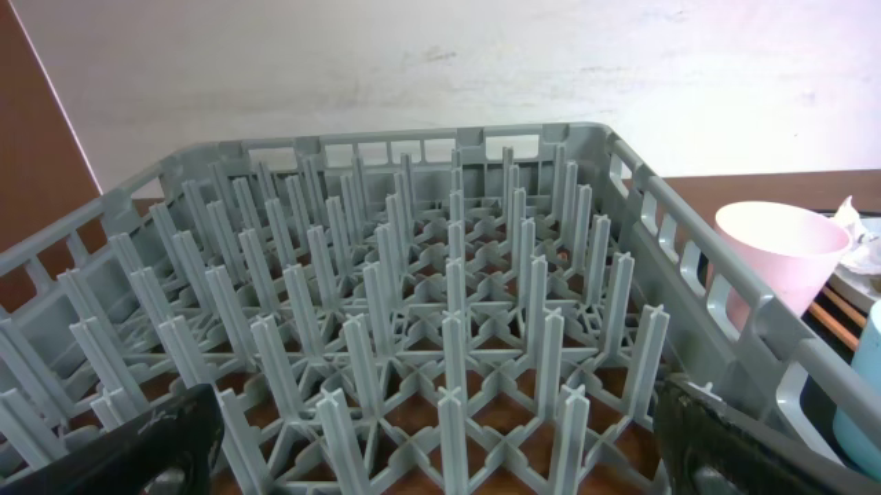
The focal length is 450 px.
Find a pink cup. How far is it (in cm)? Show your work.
Location: (790, 242)
Edges: (751, 203), (827, 278)
Apparent size = sqrt((827 - 751)^2 + (278 - 203)^2) = 107 px
True size ≈ 7.4 cm
Distance from the camera = focal length * true size / apparent size = 450 * 7.4 / 107 = 31.1 cm
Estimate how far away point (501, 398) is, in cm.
29.2
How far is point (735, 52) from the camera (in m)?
0.524
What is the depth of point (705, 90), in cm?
54.6
